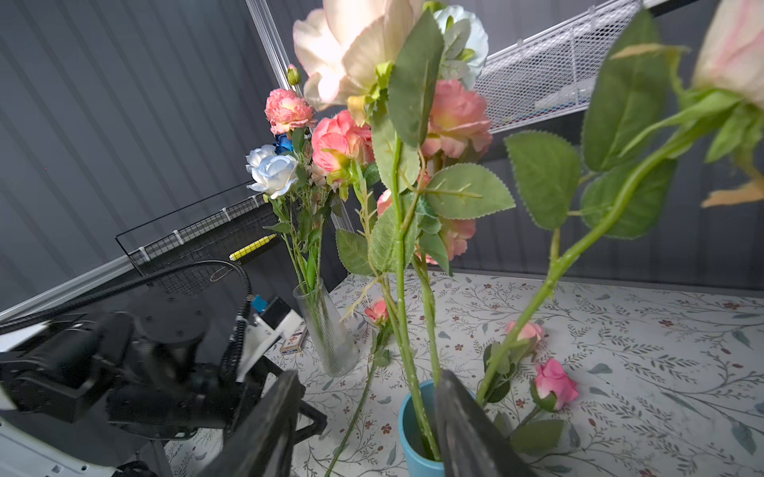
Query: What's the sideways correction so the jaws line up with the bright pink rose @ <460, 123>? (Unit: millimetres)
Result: Estimate: 62 millimetres to the right.
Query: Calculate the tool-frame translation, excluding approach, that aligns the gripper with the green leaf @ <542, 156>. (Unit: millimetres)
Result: It's 76 millimetres to the right and 63 millimetres up in the gripper's frame.
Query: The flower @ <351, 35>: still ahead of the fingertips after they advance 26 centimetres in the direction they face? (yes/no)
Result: No
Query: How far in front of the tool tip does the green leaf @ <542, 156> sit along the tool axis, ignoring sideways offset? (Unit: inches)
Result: Approximately 2.1 inches.
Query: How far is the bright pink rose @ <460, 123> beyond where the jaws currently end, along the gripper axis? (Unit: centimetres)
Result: I'd say 12.4 centimetres.
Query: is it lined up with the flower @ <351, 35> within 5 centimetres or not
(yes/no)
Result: No
